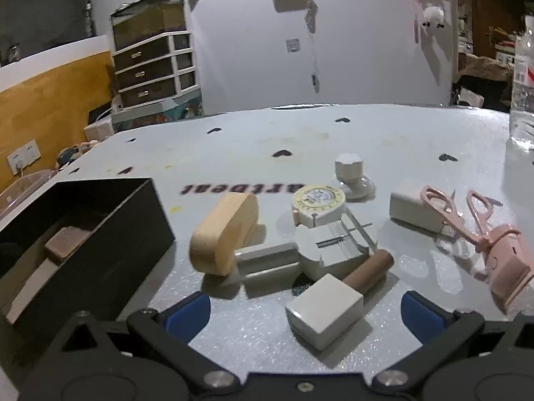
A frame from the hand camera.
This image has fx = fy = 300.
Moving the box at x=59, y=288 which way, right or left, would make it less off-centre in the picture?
Right
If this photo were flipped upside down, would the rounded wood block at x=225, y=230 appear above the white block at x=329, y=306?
No
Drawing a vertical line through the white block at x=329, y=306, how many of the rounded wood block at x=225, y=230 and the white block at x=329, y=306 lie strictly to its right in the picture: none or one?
None
